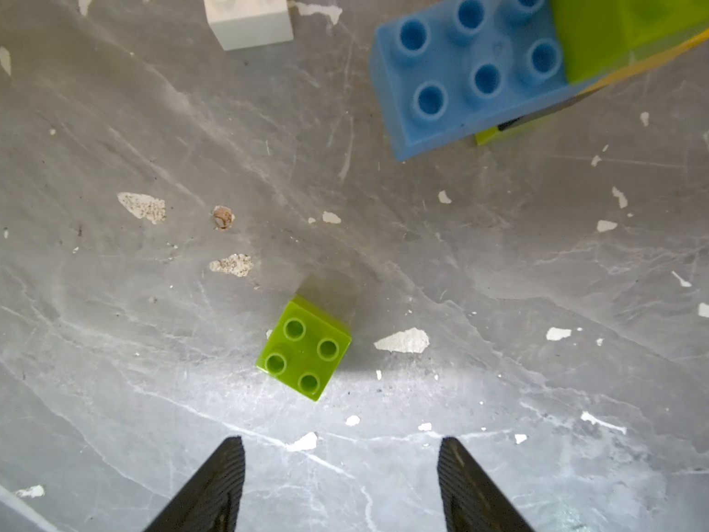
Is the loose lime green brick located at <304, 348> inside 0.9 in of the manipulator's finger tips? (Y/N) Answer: N
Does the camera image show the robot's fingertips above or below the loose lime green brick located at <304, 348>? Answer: below
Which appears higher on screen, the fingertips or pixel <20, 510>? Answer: the fingertips
